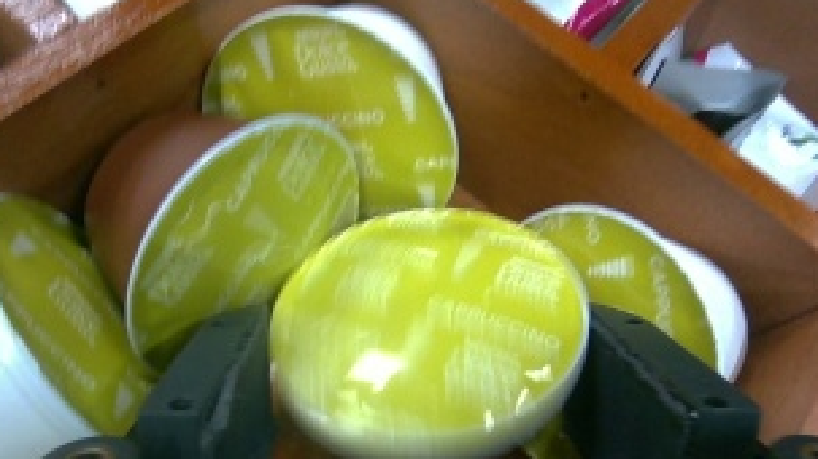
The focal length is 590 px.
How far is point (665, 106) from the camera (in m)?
0.106
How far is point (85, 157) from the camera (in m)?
0.101
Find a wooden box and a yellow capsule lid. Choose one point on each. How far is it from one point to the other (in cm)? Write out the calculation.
Wooden box: pixel (573, 136), depth ~ 11.6 cm
Yellow capsule lid: pixel (303, 60), depth ~ 10.5 cm
Offset in the image plane ~ 5.4 cm
Depth offset = 11.6 - 10.5 = 1.1 cm
Total distance = sqrt(offset in the image plane**2 + depth offset**2) = sqrt(5.4**2 + 1.1**2) = 5.5 cm
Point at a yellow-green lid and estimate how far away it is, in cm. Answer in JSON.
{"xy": [55, 298], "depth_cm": 8.6}
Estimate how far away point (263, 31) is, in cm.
10.4
